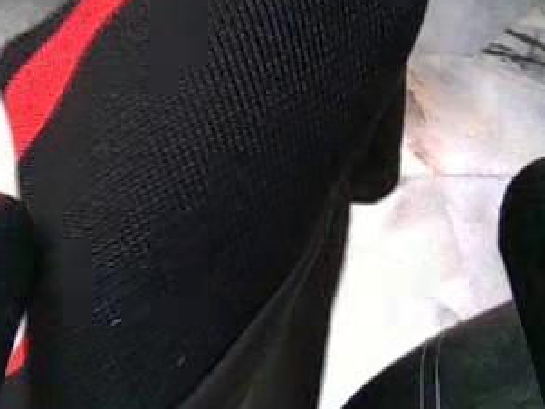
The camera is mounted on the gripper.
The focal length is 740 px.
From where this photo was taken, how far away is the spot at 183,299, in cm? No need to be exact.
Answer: About 9 cm
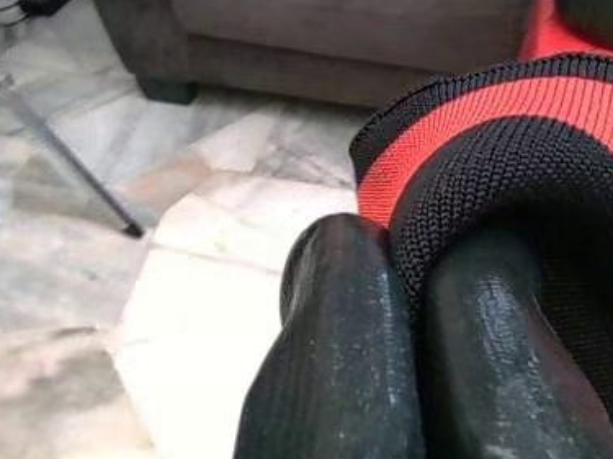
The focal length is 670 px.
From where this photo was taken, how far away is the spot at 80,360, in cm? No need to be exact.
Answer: About 109 cm
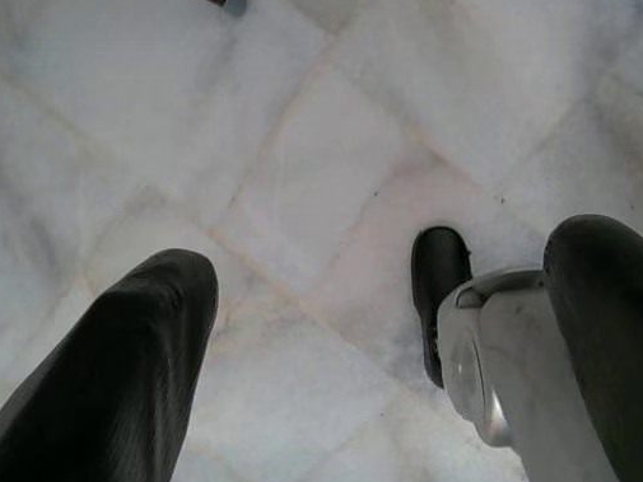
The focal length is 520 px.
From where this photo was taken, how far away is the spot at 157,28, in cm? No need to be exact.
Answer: About 63 cm
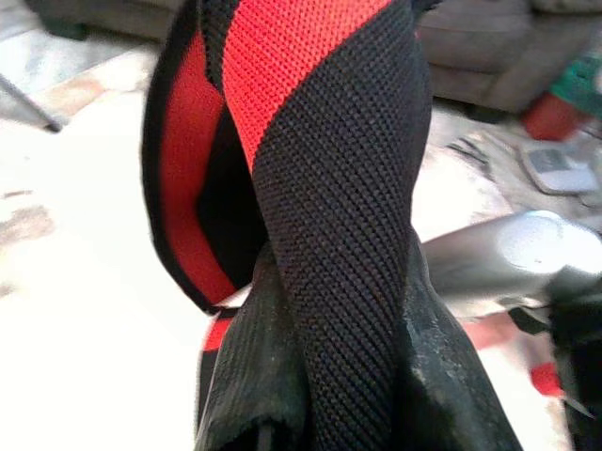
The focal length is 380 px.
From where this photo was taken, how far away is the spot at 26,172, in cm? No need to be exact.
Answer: About 101 cm
